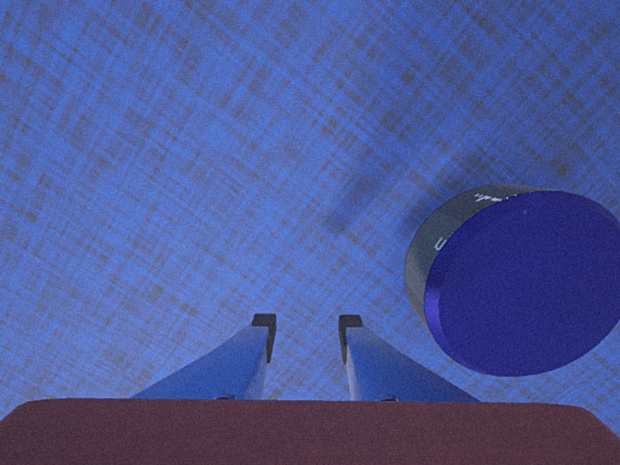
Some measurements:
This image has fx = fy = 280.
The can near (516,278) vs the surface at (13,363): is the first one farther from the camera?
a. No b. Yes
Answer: a
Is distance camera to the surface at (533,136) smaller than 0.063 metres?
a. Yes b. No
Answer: b
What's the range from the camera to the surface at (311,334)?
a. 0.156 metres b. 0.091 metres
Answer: a
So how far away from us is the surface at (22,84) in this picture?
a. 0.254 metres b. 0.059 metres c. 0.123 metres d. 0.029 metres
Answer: c
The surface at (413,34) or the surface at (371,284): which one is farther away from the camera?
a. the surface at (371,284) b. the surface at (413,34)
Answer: a
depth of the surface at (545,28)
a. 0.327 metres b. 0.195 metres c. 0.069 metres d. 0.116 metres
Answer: d
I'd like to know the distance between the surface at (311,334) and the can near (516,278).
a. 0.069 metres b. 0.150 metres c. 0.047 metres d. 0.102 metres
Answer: d
